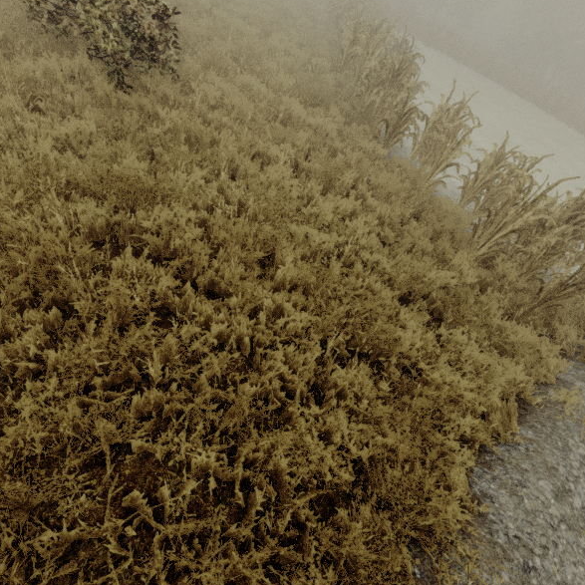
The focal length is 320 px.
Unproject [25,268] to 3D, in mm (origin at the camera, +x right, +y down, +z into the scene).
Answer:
(-2373, -215, 2872)

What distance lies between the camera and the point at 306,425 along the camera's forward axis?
9.60 ft

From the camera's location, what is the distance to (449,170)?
9.72m

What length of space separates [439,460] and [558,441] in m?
1.54

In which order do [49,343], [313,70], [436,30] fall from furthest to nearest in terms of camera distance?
[436,30] → [313,70] → [49,343]

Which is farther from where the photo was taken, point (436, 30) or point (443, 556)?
point (436, 30)

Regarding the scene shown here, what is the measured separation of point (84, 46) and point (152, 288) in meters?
5.32

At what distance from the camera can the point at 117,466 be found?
2.51 metres

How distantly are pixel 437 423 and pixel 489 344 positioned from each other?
1.83 metres

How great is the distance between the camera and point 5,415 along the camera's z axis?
2.29m

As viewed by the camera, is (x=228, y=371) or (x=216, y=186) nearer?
(x=228, y=371)

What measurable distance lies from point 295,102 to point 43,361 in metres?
6.49

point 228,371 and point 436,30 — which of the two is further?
point 436,30

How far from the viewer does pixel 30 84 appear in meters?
4.32

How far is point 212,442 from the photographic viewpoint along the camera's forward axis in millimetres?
2782

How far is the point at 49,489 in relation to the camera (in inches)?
90.7

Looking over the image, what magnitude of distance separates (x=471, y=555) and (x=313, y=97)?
8.87m

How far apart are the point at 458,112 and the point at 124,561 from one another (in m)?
9.98

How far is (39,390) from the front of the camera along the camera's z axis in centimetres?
243

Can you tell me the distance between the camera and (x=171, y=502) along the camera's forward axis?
230 centimetres

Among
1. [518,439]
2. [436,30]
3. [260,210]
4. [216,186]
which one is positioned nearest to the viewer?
[518,439]

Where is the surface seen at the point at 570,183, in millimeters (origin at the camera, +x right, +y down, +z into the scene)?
(13394, -5235, 15065)
